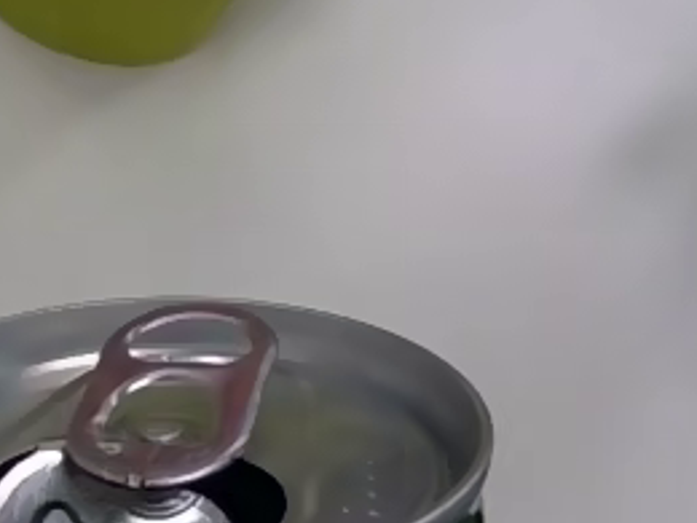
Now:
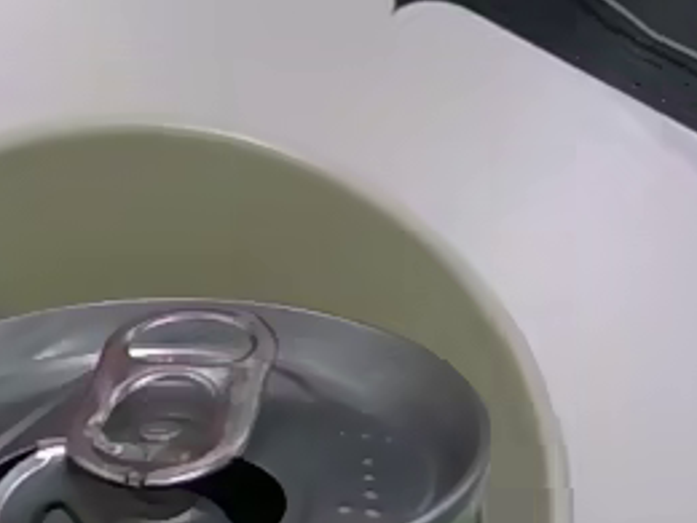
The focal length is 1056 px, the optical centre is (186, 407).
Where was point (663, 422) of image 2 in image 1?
out of view
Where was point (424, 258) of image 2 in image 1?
out of view
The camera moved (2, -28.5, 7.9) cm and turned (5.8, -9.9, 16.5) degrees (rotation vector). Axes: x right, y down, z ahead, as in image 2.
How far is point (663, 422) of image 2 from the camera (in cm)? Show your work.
In image 1: out of view, so can't triangulate
Depth ≈ 55.3 cm
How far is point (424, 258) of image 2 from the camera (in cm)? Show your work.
In image 1: out of view, so can't triangulate
Depth ≈ 30.1 cm
